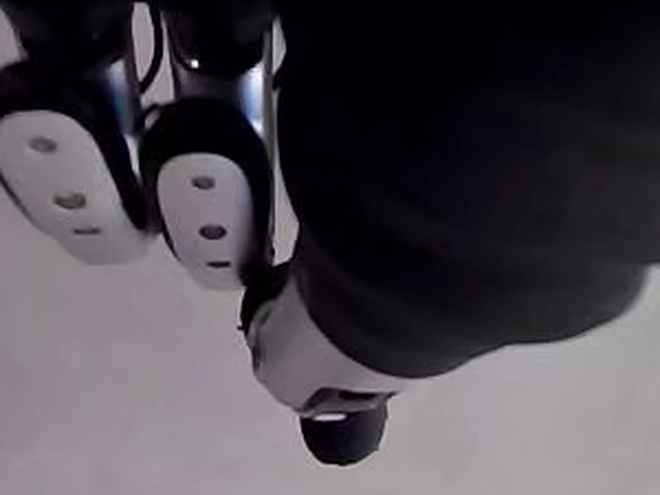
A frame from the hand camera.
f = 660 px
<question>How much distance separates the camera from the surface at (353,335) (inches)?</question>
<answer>About 3.3 inches</answer>
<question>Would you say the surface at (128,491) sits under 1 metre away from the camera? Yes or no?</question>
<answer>Yes</answer>
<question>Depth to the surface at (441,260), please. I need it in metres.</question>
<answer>About 0.070 metres</answer>
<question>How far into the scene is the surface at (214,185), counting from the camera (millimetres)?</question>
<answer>About 105 millimetres</answer>
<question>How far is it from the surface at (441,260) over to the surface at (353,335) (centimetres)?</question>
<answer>About 2.0 centimetres</answer>
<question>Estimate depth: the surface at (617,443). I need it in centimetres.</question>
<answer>About 94.0 centimetres</answer>
